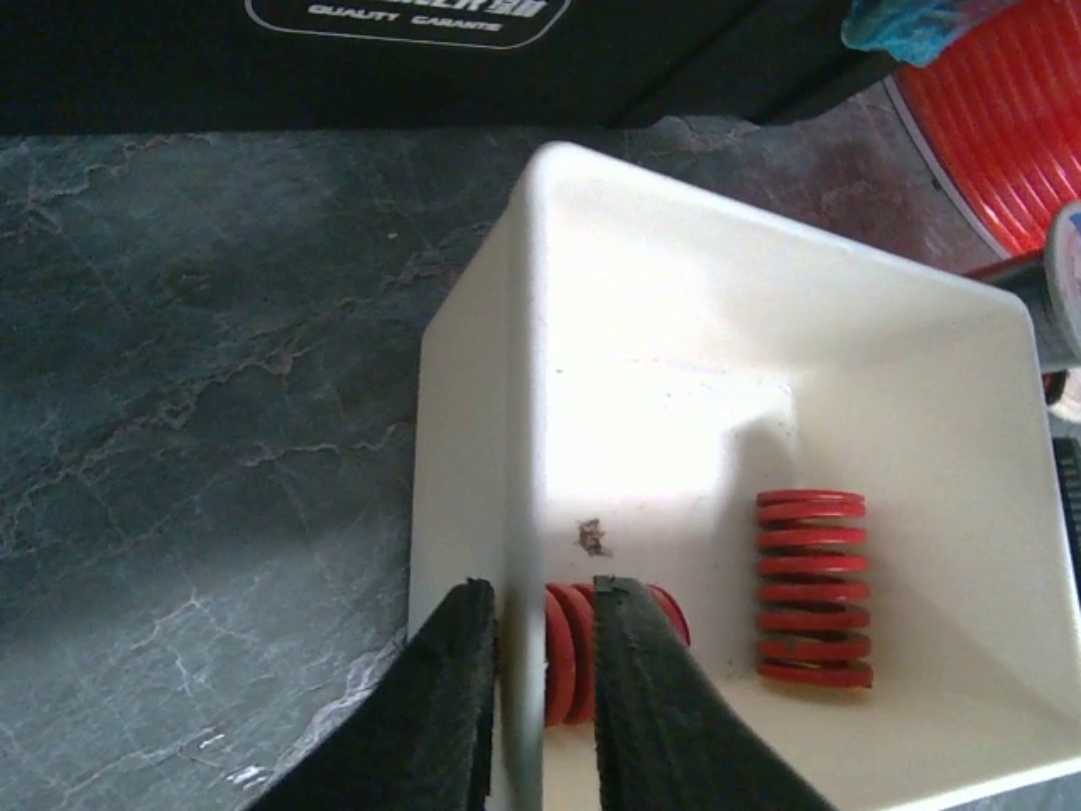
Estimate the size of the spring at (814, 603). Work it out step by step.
Actual size ≈ 4.9 cm
Edge pixels: (814, 490), (814, 685)
Apparent size = 685 - 490 = 195 px
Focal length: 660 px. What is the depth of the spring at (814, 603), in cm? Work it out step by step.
Depth = focal length · actual size / apparent size = 660 · 4.9 / 195 = 16.6 cm
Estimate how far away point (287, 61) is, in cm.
12.8
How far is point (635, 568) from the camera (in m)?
0.169
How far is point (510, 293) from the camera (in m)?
0.093
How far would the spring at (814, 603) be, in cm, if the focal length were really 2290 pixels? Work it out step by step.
Depth = focal length · actual size / apparent size = 2290 · 4.9 / 195 = 57.5 cm
